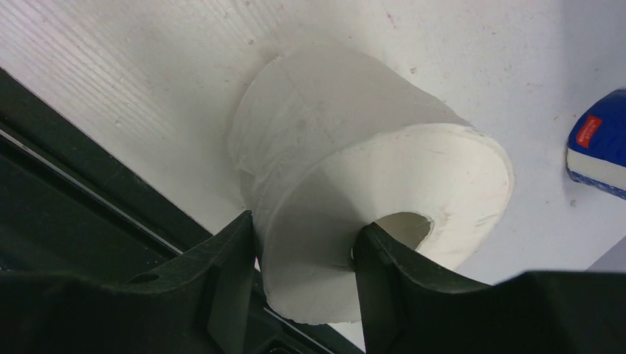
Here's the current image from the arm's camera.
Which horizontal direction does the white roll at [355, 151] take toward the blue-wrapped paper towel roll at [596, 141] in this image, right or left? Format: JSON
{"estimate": "right"}
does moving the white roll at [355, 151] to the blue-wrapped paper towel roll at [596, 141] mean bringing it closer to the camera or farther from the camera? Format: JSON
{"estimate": "farther"}
